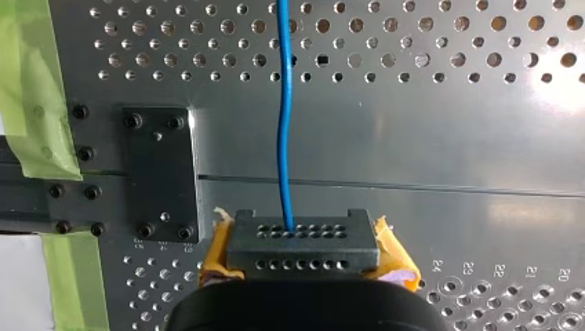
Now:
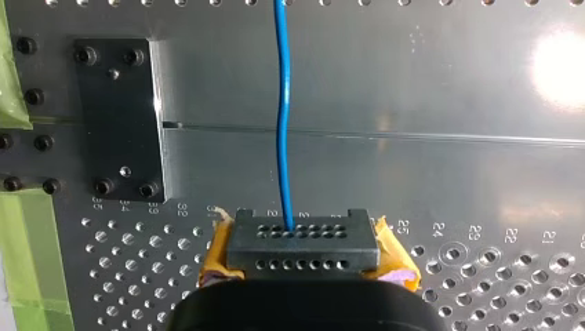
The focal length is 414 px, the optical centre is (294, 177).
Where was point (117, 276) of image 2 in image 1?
[154, 307]
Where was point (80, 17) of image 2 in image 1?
[128, 88]
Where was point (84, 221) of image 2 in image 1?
[126, 258]
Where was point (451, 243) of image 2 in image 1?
[448, 277]
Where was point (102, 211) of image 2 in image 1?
[143, 250]
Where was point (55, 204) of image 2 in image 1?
[101, 244]
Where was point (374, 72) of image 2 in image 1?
[379, 135]
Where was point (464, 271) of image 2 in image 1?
[459, 300]
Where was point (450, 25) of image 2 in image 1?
[442, 98]
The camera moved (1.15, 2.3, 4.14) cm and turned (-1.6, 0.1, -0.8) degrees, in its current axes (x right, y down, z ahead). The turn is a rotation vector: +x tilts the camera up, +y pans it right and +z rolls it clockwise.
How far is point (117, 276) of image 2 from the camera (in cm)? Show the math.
Same point in image 1: (154, 307)
Lens distortion: small
Without the rotation = (154, 307) rotated by (1.6, -0.1, 0.8) degrees = (153, 293)
Parallax in x = 153 - 117 = 36 px
Pixels from centre = 153 - 294 = -141 px
Depth = (focal length * move right - pixels from centre * move ahead) / parallax = (414 * 1.15 - (-141) * 4.14) / 36 = (476.1 - (-583.74)) / 36 = 1059.84 / 36 = 29.4 cm
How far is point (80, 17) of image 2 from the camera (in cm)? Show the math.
Same point in image 1: (128, 88)
Lens distortion: small
Without the rotation = (128, 88) rotated by (1.6, -0.1, 0.8) degrees = (127, 73)
Parallax in y = 73 - 17 = 56 px
Pixels from centre = 73 - 177 = -104 px
Depth = (focal length * move down - pixels from centre * move ahead) / parallax = (414 * 2.3 - (-104) * 4.14) / 56 = (952.2 - (-430.56)) / 56 = 1382.76 / 56 = 24.7 cm
